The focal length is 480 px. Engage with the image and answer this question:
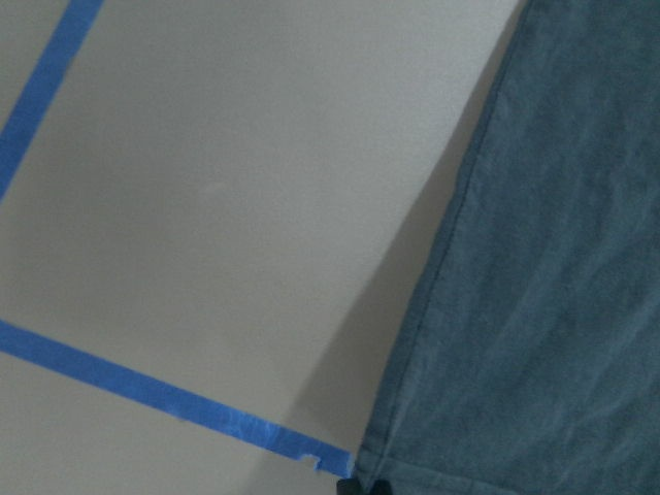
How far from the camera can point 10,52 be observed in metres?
0.17

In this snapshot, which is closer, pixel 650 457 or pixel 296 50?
pixel 296 50

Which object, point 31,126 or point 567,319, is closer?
point 31,126

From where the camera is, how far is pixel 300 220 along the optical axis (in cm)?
18.5

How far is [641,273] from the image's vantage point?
0.21 metres

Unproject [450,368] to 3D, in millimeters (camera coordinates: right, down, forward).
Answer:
(48, 47, 191)

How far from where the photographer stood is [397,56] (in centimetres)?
19.3

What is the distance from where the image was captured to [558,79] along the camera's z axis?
0.676ft

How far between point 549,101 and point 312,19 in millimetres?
105

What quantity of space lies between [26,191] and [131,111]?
0.149 ft

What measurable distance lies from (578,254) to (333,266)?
4.24 inches

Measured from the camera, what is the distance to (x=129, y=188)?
0.17m

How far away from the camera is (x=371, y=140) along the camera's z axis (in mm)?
191

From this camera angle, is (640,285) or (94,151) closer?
(94,151)

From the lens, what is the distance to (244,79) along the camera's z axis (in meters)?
0.18

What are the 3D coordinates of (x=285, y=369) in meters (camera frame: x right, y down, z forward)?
(-0.017, 0.046, 0.183)

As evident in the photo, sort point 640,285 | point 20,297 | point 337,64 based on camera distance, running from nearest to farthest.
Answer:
point 20,297 < point 337,64 < point 640,285

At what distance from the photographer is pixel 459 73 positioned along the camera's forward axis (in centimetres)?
19.8

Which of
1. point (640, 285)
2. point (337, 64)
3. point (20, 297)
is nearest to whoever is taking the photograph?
point (20, 297)

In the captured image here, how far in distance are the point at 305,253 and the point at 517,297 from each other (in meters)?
0.09

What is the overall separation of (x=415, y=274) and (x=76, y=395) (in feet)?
0.43

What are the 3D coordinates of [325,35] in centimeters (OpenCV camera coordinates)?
(-0.2, -8.4, 18.7)

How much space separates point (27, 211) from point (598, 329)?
0.23m
